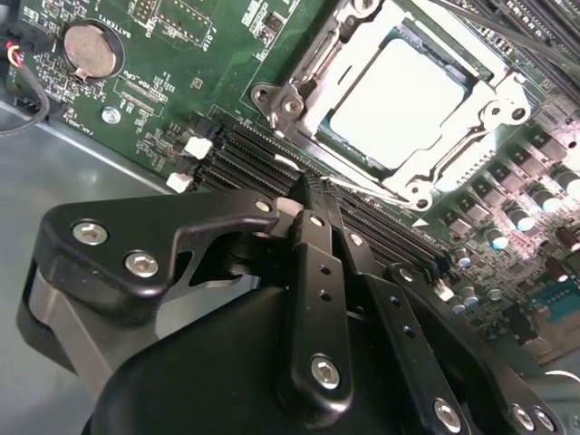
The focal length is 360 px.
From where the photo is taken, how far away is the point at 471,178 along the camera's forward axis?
17.1 centimetres

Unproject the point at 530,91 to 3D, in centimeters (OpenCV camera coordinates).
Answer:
(10.0, -5.1, 14.6)

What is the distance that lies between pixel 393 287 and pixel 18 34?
0.158 meters

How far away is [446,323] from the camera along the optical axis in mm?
101

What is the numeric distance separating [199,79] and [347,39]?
2.45 inches

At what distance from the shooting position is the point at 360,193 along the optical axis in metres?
0.178

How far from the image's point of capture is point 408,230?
0.189 meters

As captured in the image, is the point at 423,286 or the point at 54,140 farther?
the point at 54,140

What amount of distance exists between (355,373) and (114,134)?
0.151 m

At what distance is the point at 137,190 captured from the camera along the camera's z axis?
6.61 inches

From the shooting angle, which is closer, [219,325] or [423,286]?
[219,325]

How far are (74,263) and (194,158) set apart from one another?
0.099 m

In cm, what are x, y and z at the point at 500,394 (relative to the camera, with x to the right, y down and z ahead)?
(4.8, 4.0, 8.0)

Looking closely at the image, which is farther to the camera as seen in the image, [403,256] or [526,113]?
[403,256]

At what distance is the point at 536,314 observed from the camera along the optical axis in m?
0.214

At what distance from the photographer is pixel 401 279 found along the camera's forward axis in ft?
0.368

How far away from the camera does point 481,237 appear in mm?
191
